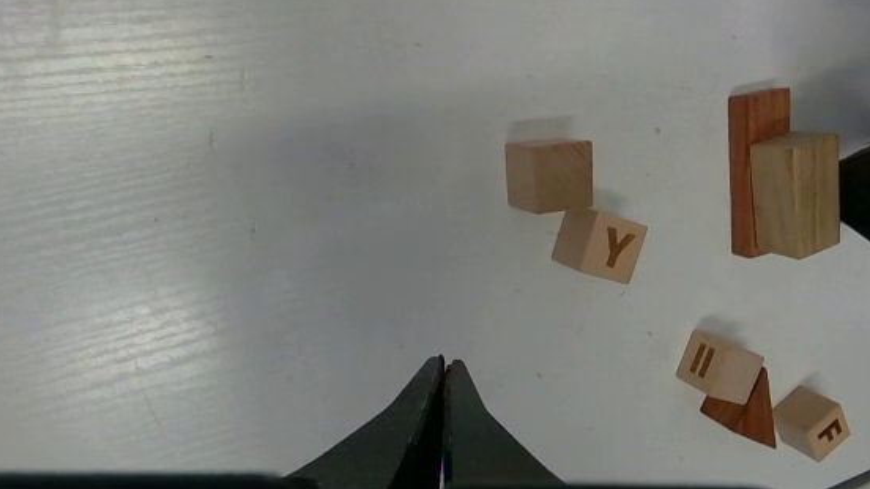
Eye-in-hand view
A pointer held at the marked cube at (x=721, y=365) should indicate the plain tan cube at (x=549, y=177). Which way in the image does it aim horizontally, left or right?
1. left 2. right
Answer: 1. left
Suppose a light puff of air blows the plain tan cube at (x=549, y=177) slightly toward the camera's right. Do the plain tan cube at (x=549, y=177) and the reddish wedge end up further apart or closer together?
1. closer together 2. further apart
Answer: 1. closer together
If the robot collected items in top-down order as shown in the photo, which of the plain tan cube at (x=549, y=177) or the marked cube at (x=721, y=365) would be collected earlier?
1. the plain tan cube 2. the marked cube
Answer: 1. the plain tan cube
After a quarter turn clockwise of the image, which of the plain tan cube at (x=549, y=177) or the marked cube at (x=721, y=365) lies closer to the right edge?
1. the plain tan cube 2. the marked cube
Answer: 1. the plain tan cube
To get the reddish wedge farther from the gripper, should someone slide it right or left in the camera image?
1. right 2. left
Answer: 1. right
